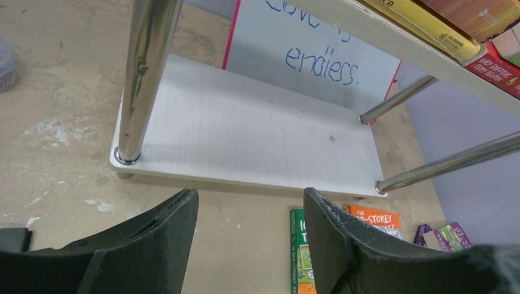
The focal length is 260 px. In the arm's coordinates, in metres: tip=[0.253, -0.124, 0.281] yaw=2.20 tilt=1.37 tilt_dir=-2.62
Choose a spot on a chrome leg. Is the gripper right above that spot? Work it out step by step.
Chrome leg: pixel (503, 146)
Where the gripper would land: (162, 253)
Offset right in the picture: about 0.373 m
Offset up in the picture: about 0.129 m
Picture right, in the arm's axes = (cos(yaw), sin(yaw)) = (cos(2.20), sin(2.20)) = (-0.589, 0.808)
Picture up, in the arm's axes = (-sin(yaw), cos(yaw)) = (-0.808, -0.589)
Move = offset right * picture right + offset up * picture up = 0.373 * (-0.589, 0.808) + 0.129 * (-0.808, -0.589) = (-0.324, 0.225) m
Goal = tip + move = (0.253, -0.124) + (-0.324, 0.225) = (-0.071, 0.101) m
Length of the move = sqrt((-0.324)^2 + 0.225^2) = 0.394 m
Lined up (within 0.02 m)? 0.394 >= 0.02, so no
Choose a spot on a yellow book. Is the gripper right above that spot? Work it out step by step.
Yellow book: pixel (412, 21)
Where the gripper would land: (162, 253)
Offset right in the picture: about 0.058 m
Offset up in the picture: about 0.085 m
Picture right, in the arm's axes = (cos(yaw), sin(yaw)) = (cos(2.20), sin(2.20)) = (-0.589, 0.808)
Picture up, in the arm's axes = (-sin(yaw), cos(yaw)) = (-0.808, -0.589)
Move = offset right * picture right + offset up * picture up = 0.058 * (-0.589, 0.808) + 0.085 * (-0.808, -0.589) = (-0.103, -0.003) m
Goal = tip + move = (0.253, -0.124) + (-0.103, -0.003) = (0.150, -0.127) m
Length of the move = sqrt((-0.103)^2 + (-0.003)^2) = 0.103 m
Lined up (within 0.02 m)? 0.103 >= 0.02, so no
